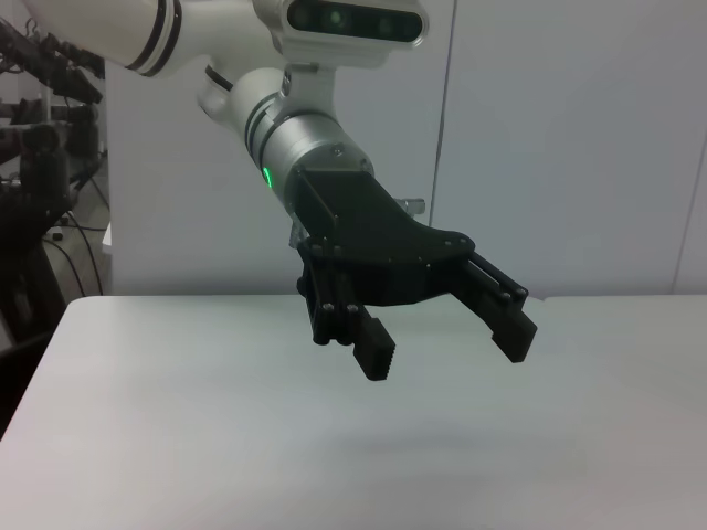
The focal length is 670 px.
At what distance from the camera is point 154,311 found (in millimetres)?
756

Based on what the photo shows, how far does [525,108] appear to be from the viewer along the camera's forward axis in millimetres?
861

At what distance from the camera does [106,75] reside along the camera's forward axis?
758 mm

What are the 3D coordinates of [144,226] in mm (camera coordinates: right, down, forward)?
(-262, -49, 816)

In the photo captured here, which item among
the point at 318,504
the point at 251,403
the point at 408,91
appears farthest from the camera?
the point at 408,91

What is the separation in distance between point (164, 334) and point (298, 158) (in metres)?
0.391

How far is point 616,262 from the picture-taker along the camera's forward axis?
96.2 cm

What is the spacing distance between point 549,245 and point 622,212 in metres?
0.112

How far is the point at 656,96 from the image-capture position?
2.923 feet

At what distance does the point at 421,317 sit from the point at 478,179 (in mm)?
213

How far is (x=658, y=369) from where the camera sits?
69.2cm

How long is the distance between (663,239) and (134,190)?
2.371 ft

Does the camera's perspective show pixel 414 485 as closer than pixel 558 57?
Yes

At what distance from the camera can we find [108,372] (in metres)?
0.607

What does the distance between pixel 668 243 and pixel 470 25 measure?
1.417 feet

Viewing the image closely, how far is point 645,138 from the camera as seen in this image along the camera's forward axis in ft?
2.983

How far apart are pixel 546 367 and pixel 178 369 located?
0.360 metres

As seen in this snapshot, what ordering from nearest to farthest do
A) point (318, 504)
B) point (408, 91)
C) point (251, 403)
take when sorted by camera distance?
1. point (318, 504)
2. point (251, 403)
3. point (408, 91)

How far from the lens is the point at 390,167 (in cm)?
85.4

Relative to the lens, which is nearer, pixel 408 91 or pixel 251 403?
pixel 251 403

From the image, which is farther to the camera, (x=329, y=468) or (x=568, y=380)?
(x=568, y=380)

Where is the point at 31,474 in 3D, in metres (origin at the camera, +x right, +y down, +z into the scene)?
(-0.222, 0.140, 0.456)

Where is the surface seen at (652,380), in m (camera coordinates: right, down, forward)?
(0.286, 0.112, 0.663)
